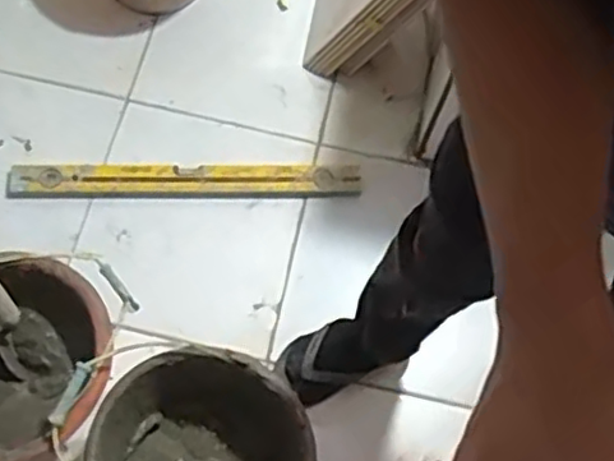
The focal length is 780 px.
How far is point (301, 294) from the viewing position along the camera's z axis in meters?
1.268

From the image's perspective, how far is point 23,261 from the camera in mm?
1062

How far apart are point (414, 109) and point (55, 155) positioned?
63.7cm

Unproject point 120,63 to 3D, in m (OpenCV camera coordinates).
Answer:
(-0.349, -0.313, 1.445)

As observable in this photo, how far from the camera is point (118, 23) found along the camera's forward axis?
1.502m

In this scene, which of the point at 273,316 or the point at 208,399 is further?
the point at 273,316

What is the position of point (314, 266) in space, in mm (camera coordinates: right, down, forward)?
(12, 59, 1288)

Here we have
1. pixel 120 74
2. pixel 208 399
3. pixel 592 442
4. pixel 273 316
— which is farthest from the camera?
pixel 120 74

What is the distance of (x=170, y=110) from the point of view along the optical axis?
1412 mm

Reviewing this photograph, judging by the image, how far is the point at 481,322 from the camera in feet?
3.924

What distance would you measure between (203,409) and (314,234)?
1.164 ft

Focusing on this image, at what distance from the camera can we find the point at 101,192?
51.82 inches

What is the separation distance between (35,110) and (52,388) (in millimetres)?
555

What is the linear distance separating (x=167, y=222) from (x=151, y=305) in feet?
0.505

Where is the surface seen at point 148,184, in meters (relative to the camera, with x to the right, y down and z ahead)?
(-0.272, -0.079, 1.328)

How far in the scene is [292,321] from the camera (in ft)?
4.091

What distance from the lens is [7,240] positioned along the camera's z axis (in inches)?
50.37

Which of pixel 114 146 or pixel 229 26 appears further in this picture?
pixel 229 26

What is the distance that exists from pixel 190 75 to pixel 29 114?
29.9 cm

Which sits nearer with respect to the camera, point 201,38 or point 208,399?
point 208,399

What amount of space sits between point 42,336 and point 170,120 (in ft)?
1.585

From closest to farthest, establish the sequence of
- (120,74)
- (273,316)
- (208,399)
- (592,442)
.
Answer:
(592,442)
(208,399)
(273,316)
(120,74)

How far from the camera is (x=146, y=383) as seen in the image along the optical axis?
3.597ft
